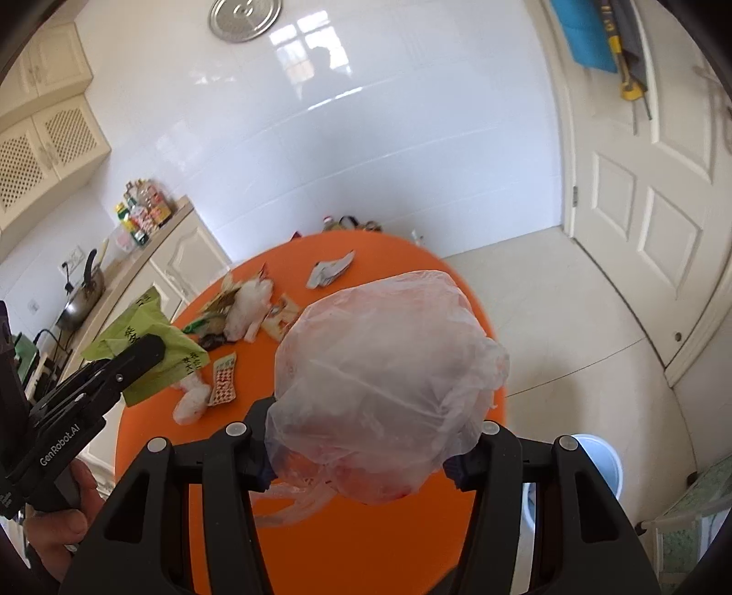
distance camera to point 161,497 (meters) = 0.044
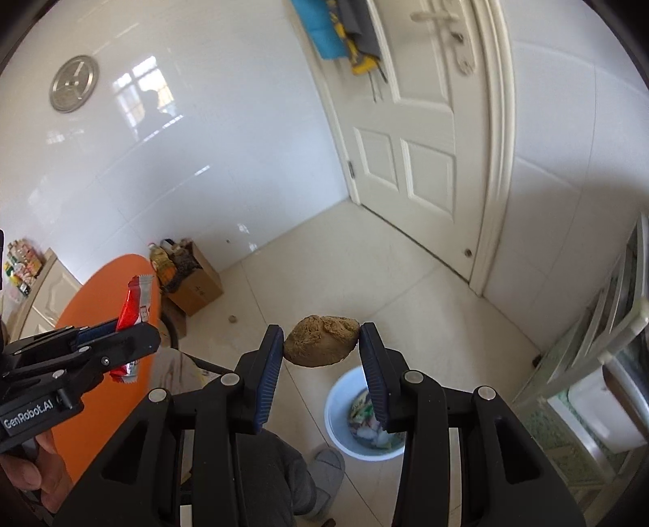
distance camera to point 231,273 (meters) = 1.448
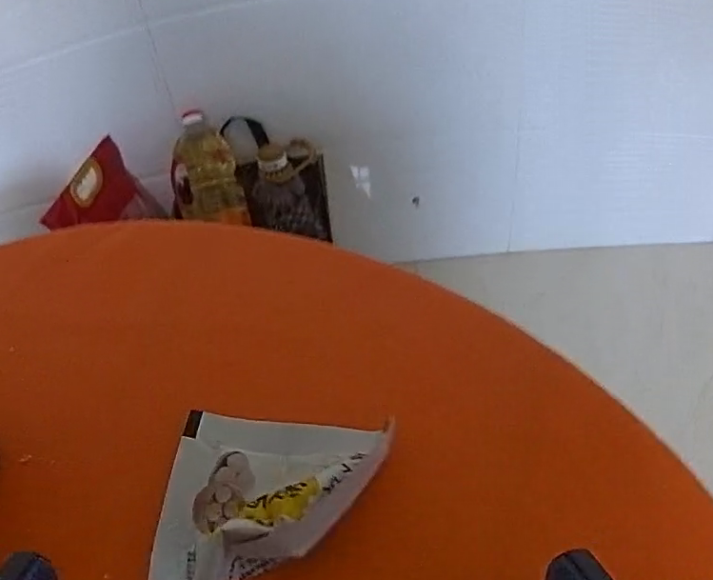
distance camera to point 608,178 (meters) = 1.144
